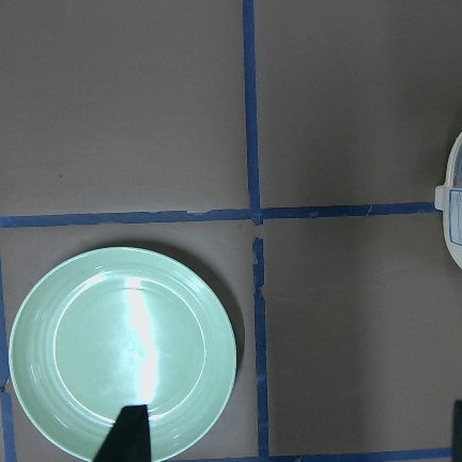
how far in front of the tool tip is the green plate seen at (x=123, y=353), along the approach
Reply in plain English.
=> Estimated 30.0 centimetres.
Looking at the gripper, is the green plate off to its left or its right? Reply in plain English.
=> Should be left.
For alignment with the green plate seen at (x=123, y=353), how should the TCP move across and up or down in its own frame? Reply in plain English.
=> Shift 14.0 centimetres left and 8.5 centimetres down.
